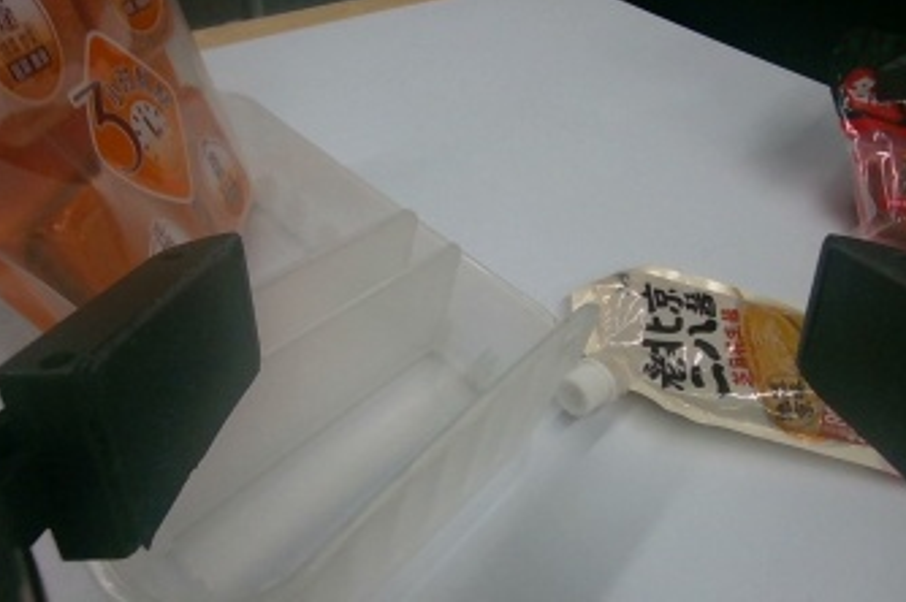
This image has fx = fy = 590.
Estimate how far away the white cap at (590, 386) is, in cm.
23.8
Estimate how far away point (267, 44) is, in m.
0.44
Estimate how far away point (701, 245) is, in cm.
34.0
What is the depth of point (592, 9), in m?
0.60
